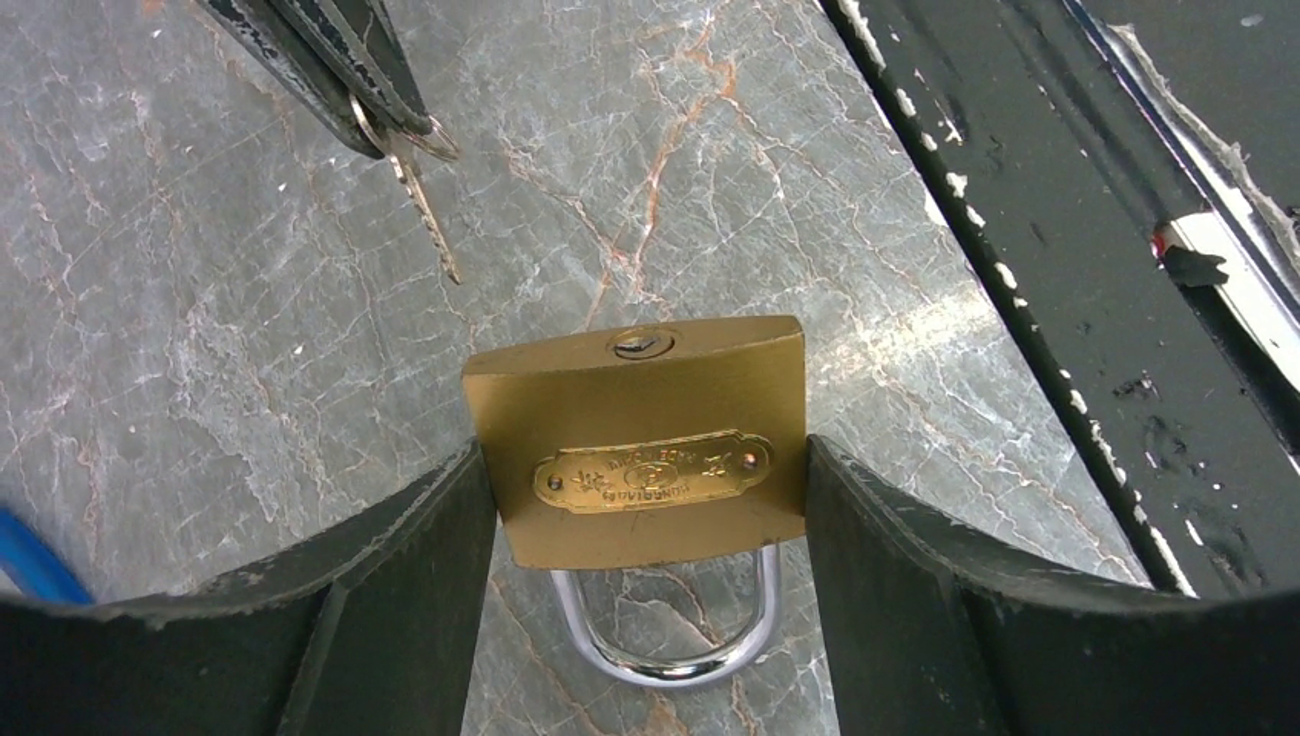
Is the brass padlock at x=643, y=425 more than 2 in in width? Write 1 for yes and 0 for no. 1
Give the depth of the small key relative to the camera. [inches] Around 5.0 in.
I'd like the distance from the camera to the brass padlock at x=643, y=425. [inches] Around 5.0 in.
